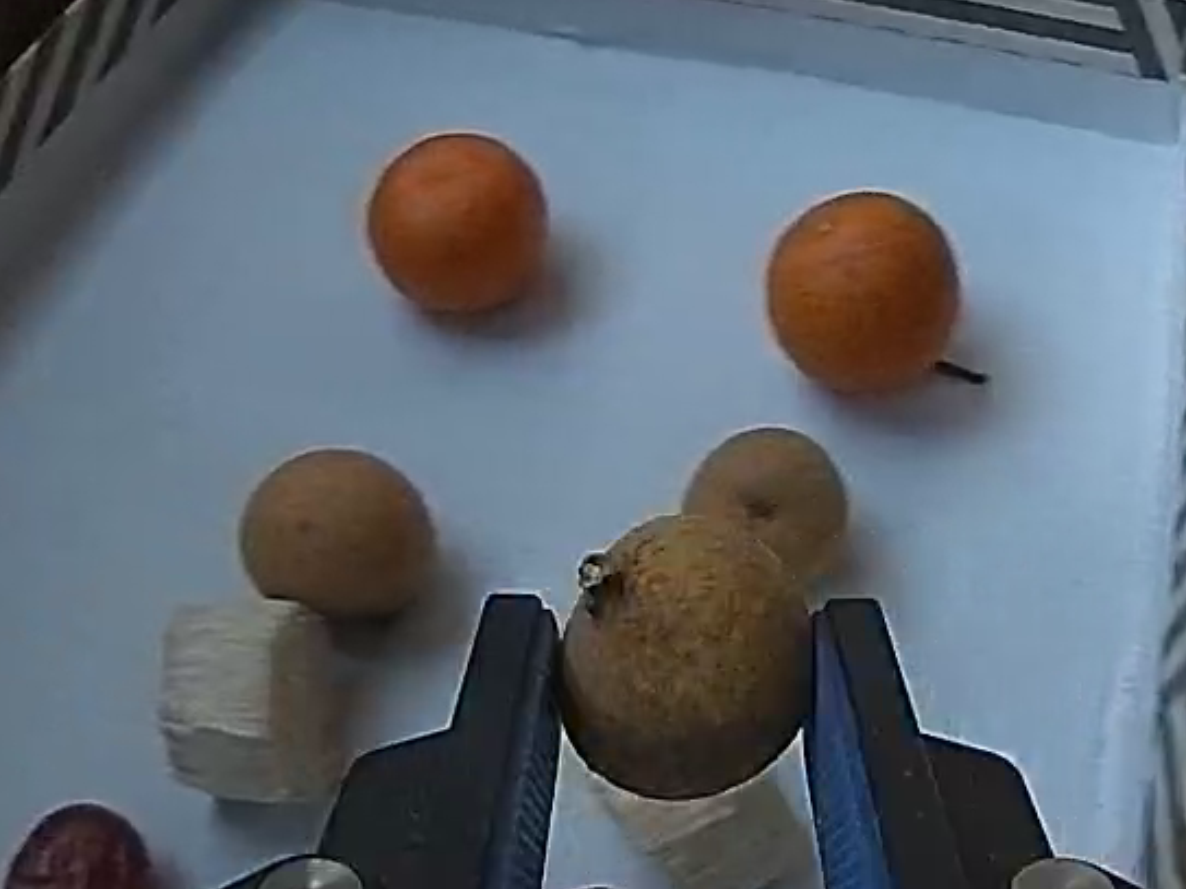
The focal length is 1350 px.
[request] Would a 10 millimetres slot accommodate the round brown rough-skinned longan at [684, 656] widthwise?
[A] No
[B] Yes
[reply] A
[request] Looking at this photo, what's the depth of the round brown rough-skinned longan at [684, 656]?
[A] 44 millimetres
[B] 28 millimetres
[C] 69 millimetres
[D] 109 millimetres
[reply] D
